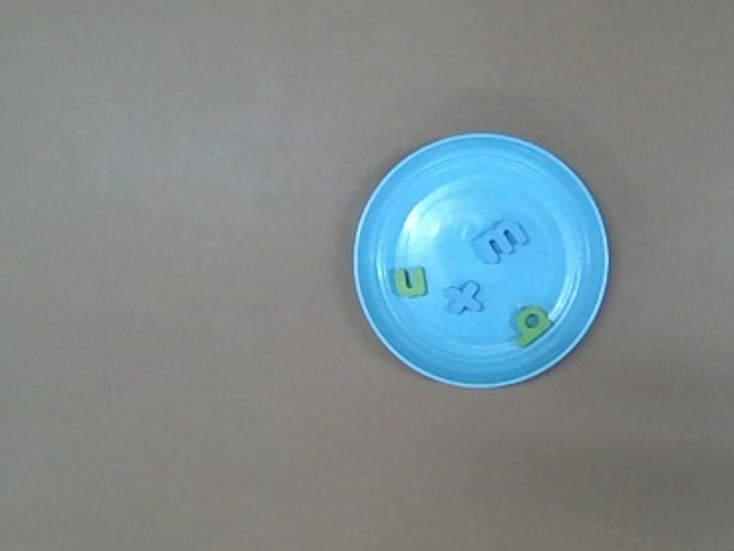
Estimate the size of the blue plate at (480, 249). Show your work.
Real size ≈ 19.9 cm
Edges: (481, 134), (481, 386)
Size in pixels = 386 - 134 = 252 px
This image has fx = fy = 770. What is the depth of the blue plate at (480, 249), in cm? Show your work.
Depth = focal length * real size / size in pixels = 770 * 19.9 / 252 = 60.8 cm
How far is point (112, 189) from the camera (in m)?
0.638
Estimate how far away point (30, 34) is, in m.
0.630
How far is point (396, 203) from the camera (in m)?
0.616
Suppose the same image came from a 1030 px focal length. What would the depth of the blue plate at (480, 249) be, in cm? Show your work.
Depth = focal length * real size / size in pixels = 1030 * 19.9 / 252 = 81.3 cm
